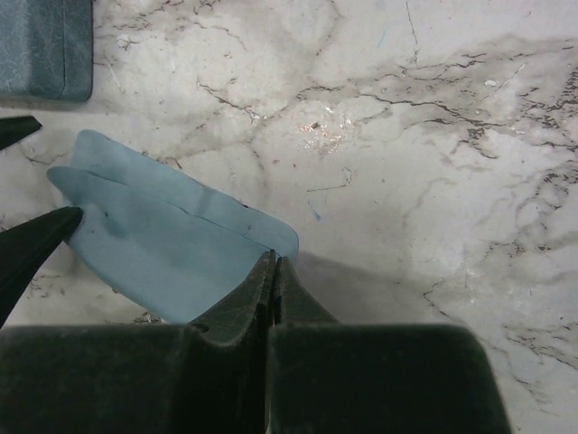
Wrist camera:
Determine whether the light-blue cloth located at <172, 241> is within 5.3 in of the end-effector fingertips. True or false?

True.

